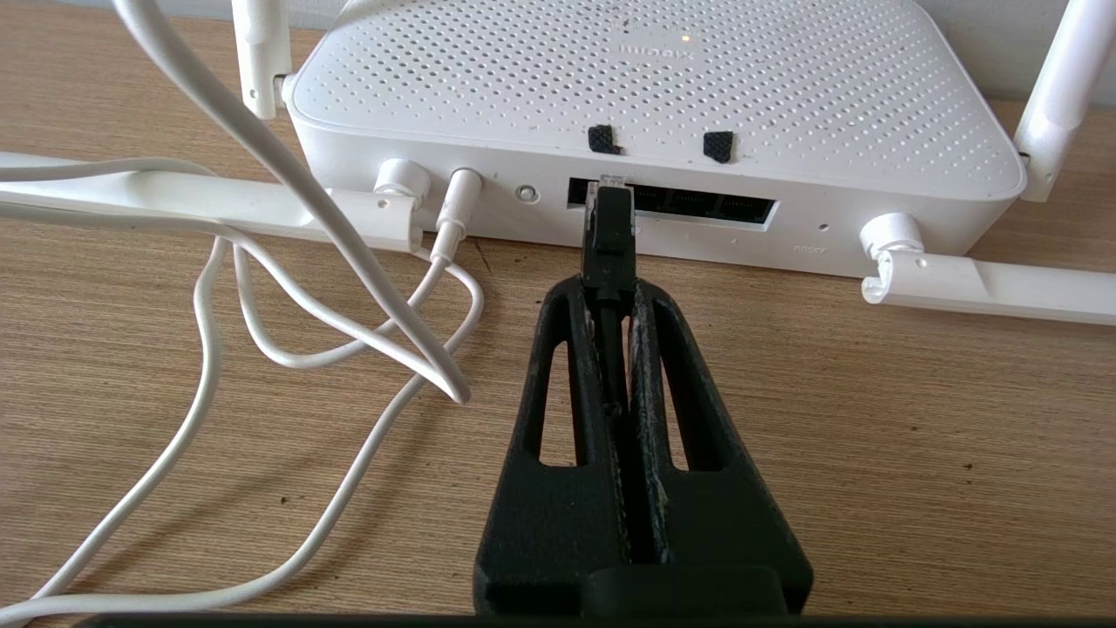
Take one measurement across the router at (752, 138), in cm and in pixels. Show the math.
Physical size ≈ 19.0 cm
Edge pixels: (298, 138), (1009, 138)
Apparent size = 1009 - 298 = 711 px
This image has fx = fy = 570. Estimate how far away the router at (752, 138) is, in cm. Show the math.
Distance from the camera = focal length * physical size / apparent size = 570 * 19.0 / 711 = 15.2 cm
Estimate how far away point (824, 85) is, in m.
0.16
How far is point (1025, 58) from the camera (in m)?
0.23
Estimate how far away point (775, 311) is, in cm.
15.4
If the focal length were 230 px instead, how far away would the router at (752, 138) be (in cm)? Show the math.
Distance from the camera = focal length * physical size / apparent size = 230 * 19.0 / 711 = 6.1 cm
